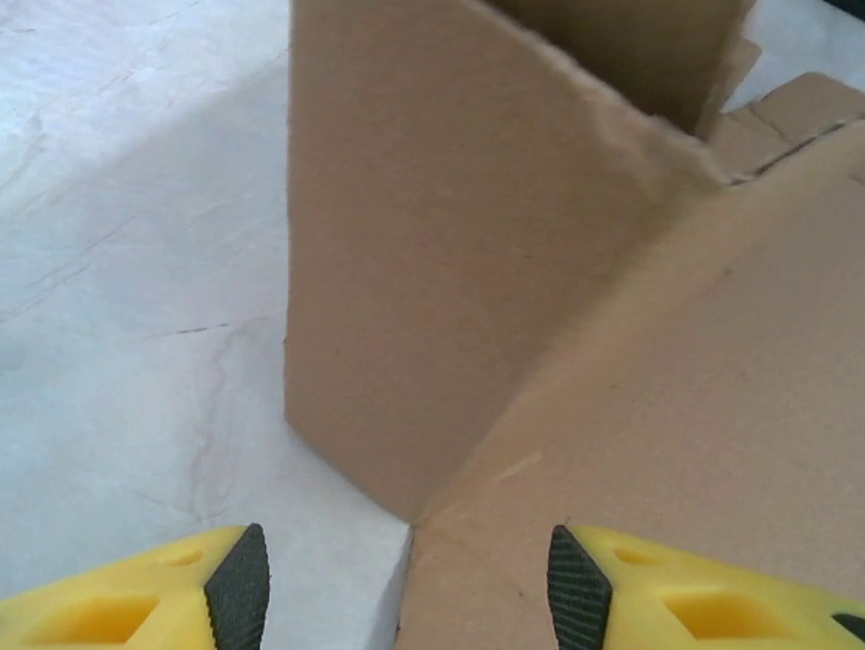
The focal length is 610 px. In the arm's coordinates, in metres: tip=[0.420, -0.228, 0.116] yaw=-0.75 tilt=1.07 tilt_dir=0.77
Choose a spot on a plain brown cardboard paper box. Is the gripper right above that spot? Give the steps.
Plain brown cardboard paper box: pixel (505, 228)
Where the gripper would land: (374, 644)
Error right in the picture ≈ 0.010 m
Error up in the picture ≈ 0.036 m
Picture right, in the arm's axes = (cos(yaw), sin(yaw)) = (cos(-0.75), sin(-0.75)) = (0.732, -0.682)
Picture up, in the arm's axes = (-sin(yaw), cos(yaw)) = (0.682, 0.732)
Move = error right × picture right + error up × picture up = 0.010 × (0.732, -0.682) + 0.036 × (0.682, 0.732) = (0.032, 0.020) m
New position = tip + move = (0.420, -0.228) + (0.032, 0.020) = (0.452, -0.208) m
Length of the move = √(0.032² + 0.020²) = 0.038 m
Lined up (within 0.02 m)? 0.038 ≥ 0.02, so no
